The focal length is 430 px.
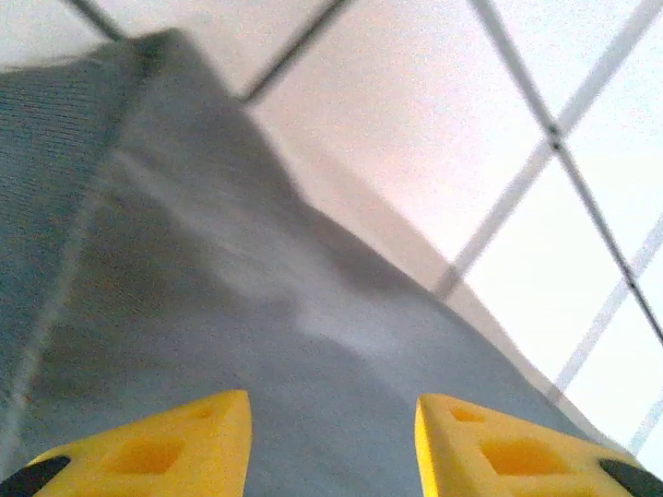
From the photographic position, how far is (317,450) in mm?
153

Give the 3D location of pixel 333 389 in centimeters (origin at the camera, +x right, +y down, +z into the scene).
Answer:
(0.1, 5.0, 15.2)

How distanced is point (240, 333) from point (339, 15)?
10.1cm

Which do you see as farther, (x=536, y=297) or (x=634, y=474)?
(x=536, y=297)

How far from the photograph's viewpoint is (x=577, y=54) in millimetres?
181

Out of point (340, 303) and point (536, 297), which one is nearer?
point (340, 303)

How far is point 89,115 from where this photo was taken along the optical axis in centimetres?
10.5

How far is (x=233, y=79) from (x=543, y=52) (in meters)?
0.127

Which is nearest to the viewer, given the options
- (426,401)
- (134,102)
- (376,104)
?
(426,401)

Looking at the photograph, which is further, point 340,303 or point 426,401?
point 340,303

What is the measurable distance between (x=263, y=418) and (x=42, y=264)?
0.080m

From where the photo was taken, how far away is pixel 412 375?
6.57 inches

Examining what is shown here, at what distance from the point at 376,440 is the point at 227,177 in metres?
0.113

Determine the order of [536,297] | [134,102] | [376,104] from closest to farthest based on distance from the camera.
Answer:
[134,102] → [376,104] → [536,297]

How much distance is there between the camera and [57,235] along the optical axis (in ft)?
0.346

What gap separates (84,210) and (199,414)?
0.205 feet

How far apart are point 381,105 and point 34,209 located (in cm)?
10.4

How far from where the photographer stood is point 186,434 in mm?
71

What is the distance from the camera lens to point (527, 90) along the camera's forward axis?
171mm

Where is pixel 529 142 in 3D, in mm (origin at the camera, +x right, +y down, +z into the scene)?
(81, -43, 177)

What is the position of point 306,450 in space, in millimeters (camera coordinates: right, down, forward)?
(-9, 71, 150)

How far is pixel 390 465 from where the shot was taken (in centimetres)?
17.0

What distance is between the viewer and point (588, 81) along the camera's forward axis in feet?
0.614
